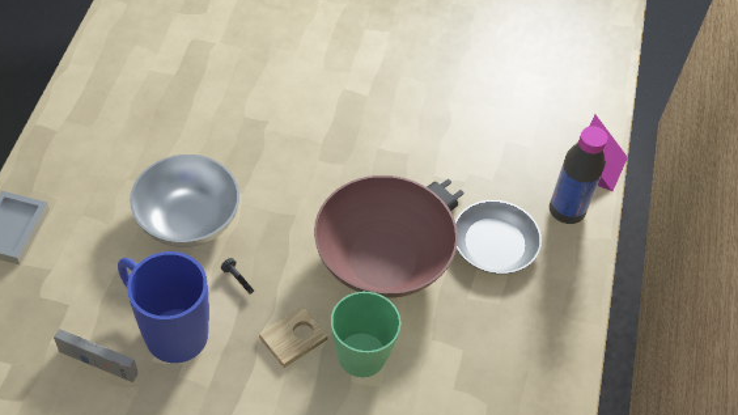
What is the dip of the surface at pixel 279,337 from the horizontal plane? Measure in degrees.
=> ~0 deg
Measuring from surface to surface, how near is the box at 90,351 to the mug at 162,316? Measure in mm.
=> ~24 mm
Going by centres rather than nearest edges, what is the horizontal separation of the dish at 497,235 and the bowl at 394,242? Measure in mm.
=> ~140 mm
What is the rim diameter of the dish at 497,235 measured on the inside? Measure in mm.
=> ~102 mm
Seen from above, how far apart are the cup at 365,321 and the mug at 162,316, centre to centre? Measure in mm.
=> ~211 mm
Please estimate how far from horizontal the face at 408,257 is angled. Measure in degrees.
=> ~2 deg
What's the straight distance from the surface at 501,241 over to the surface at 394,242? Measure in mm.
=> ~130 mm
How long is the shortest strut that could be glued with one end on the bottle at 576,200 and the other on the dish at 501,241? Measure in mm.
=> ~33 mm
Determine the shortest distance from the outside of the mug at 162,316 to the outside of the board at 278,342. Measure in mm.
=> ~57 mm
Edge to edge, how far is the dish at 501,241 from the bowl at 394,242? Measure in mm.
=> ~22 mm
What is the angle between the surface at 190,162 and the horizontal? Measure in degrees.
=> ~71 deg
